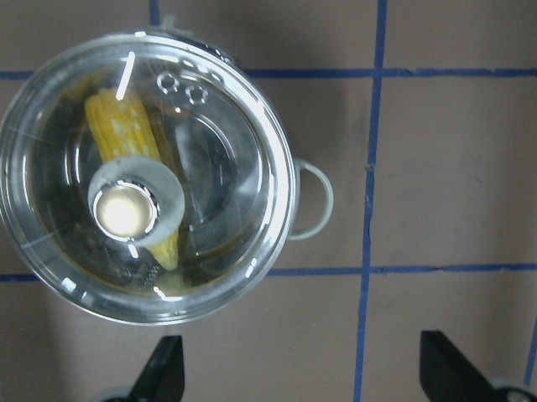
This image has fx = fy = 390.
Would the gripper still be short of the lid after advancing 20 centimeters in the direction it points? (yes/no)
No.

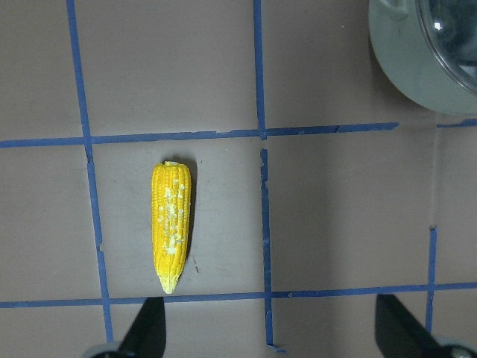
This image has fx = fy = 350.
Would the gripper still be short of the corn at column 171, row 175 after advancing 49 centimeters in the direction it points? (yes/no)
No.

